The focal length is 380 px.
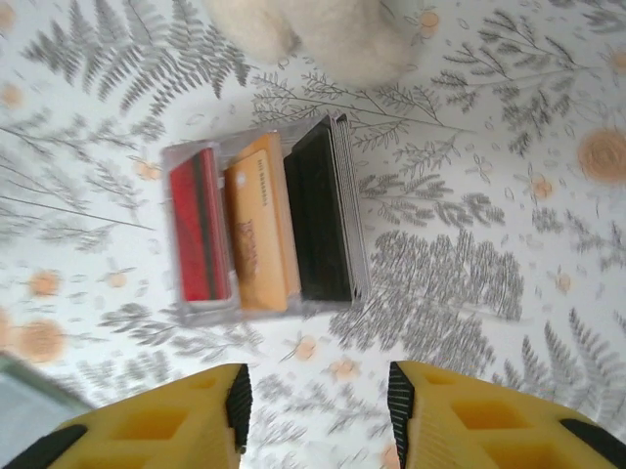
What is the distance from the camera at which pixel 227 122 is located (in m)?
0.263

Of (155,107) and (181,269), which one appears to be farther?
(155,107)

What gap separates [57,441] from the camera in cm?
5.9

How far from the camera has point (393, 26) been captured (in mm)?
243

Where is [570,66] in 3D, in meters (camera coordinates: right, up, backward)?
(0.181, 0.119, -0.268)

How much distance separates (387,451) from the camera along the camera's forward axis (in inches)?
9.83

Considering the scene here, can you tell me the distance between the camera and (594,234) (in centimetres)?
26.0

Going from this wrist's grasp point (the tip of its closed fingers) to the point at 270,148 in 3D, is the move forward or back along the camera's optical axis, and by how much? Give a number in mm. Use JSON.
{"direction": "forward", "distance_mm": 104}

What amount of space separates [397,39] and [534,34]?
111 millimetres

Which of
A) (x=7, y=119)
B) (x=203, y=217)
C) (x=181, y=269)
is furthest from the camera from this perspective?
(x=7, y=119)

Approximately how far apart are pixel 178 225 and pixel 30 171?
0.118 m

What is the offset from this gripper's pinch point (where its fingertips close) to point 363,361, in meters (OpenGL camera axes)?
(0.030, -0.049, -0.160)

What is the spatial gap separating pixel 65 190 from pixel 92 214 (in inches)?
1.01

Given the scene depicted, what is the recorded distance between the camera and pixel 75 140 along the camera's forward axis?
0.855 ft

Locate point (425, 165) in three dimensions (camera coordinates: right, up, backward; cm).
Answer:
(7.6, 4.7, -26.2)

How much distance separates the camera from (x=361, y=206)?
26.0 cm

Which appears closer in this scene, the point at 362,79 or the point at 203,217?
the point at 203,217

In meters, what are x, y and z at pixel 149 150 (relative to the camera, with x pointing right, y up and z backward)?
(-0.114, 0.057, -0.261)

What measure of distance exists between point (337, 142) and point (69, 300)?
0.209m

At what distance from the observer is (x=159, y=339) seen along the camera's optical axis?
25.3 centimetres

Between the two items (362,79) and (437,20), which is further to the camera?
(437,20)

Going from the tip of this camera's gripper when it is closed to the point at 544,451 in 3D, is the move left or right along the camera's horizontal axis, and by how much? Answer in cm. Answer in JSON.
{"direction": "right", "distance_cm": 3.4}

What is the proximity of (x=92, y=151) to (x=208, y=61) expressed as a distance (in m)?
0.102

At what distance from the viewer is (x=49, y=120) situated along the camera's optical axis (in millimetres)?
261

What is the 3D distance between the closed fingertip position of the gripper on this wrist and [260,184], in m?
0.130

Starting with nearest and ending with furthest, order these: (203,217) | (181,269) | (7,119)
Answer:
(203,217), (181,269), (7,119)

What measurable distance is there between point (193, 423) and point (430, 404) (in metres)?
0.042
